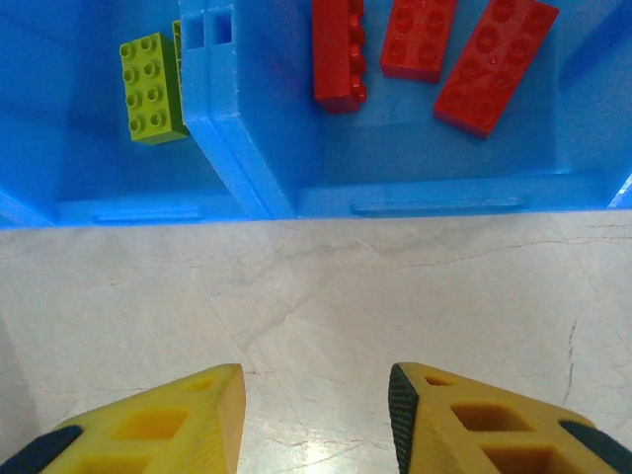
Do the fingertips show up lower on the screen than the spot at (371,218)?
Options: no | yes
yes
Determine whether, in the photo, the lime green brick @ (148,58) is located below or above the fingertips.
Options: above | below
above
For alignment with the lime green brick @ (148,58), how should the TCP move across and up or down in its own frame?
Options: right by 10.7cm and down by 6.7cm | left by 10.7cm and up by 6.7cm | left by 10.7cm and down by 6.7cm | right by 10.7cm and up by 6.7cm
left by 10.7cm and up by 6.7cm
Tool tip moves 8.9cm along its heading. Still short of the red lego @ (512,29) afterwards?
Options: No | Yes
Yes
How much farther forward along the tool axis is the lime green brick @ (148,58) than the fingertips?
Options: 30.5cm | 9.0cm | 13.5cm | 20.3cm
20.3cm
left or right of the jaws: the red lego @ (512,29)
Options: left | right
right
